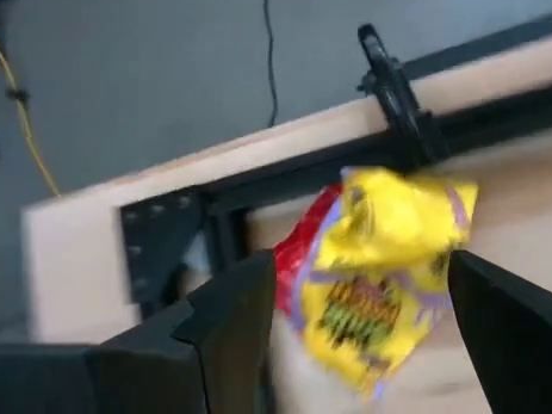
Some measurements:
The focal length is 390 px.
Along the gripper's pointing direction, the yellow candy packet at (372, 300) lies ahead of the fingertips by 6 centimetres.
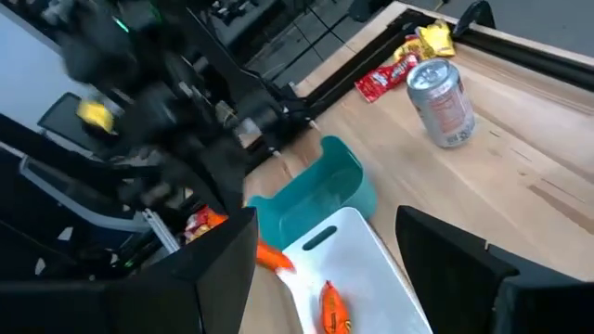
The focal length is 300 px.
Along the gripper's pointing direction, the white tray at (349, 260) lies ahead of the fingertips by 26 centimetres.
